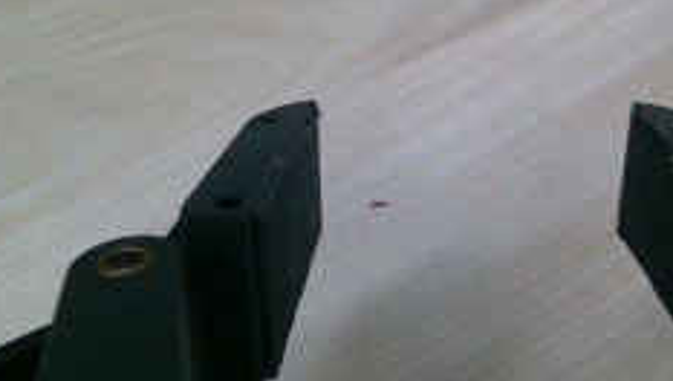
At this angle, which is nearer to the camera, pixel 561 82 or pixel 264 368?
pixel 264 368

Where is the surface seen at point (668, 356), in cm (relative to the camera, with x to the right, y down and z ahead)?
(6.6, 3.3, 11.8)

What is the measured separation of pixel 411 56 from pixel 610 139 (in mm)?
54

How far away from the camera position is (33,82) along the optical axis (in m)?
0.16

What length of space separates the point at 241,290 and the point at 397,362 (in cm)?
5.6

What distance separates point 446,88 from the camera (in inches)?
5.98

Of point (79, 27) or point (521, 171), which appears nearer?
point (521, 171)

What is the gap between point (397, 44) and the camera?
159mm

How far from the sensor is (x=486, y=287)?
0.13 metres

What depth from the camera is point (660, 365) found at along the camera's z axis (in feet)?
0.39

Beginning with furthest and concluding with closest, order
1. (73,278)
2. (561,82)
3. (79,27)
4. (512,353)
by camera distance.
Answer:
(79,27), (561,82), (512,353), (73,278)

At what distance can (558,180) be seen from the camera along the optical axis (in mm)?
137

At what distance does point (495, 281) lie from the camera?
0.423 feet

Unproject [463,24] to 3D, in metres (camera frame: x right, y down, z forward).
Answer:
(0.034, -0.044, 0.160)

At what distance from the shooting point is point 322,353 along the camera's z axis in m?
0.13

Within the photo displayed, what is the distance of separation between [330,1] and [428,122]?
0.152ft

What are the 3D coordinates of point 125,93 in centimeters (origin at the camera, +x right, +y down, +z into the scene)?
(-5.0, -2.4, 16.0)

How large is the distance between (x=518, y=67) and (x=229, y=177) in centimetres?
9.6

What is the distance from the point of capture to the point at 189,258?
78 mm

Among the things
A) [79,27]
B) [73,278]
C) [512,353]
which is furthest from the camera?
[79,27]

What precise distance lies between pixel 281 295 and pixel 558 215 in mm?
75

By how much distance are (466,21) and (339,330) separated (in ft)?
0.28

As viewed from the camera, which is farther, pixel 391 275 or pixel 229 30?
pixel 229 30
